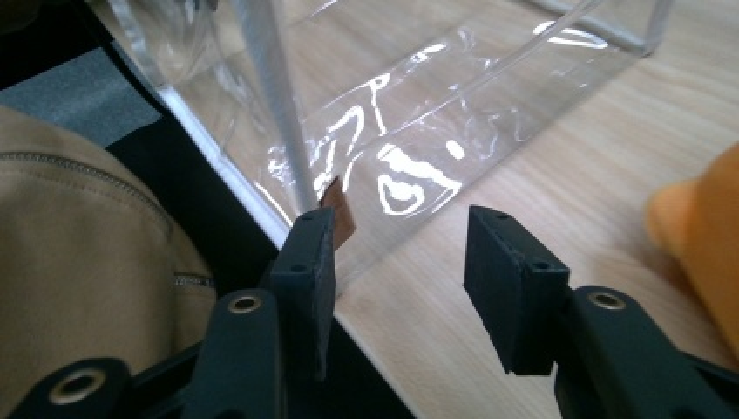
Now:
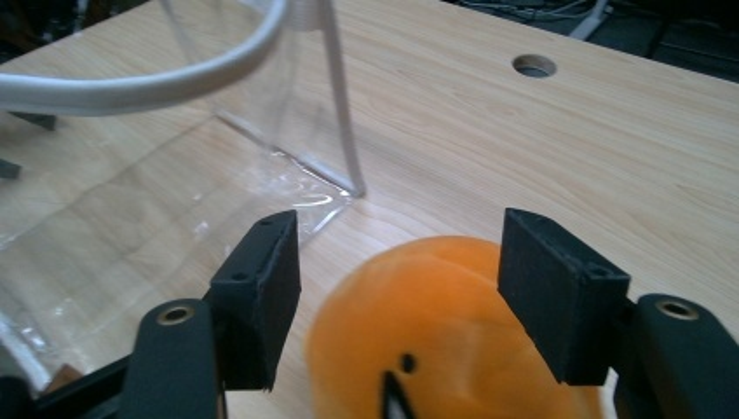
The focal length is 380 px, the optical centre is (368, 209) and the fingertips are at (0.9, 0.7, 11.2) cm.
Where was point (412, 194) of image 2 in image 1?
[731, 59]
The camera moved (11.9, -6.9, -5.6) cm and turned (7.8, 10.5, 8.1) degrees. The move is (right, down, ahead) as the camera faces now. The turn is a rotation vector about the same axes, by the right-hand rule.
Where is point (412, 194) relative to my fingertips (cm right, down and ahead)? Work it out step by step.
In image 1: (731, 59)
Lens distortion: small
With the camera's turn undone = (731, 59) rotated by (-7.8, -10.5, -8.1) degrees = (588, 95)
Parallax in x = 588 - 412 = 176 px
Pixels from centre = 588 - 368 = 220 px
Depth = (focal length · move right - pixels from centre · move ahead) / parallax = (380 · 11.9 - 220 · (-5.6)) / 176 = (4522 - (-1232)) / 176 = 5754 / 176 = 32.7 cm
Right of the camera = (x - centre x) · depth / focal length = (412 - 368) · 32.7 / 380 = 3.8 cm
Down from the camera = (y - centre y) · depth / focal length = (194 - 209) · 32.7 / 380 = -1.3 cm
From the fingertips = (right, down, depth) - fingertips = (3.8, -1.3, 32.7) - (0.9, 0.7, 11.2) = (2.9, -2.0, 21.5) cm
Between the fingers? no
